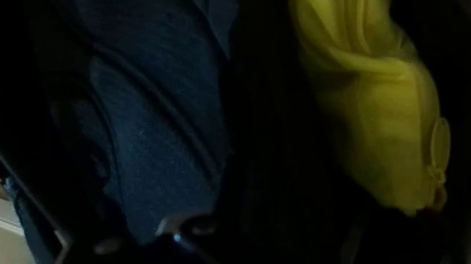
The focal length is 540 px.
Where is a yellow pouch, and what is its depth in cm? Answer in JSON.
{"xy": [354, 39], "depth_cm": 24.6}
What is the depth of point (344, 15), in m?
0.243
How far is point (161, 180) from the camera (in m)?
0.337
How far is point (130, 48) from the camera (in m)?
0.337
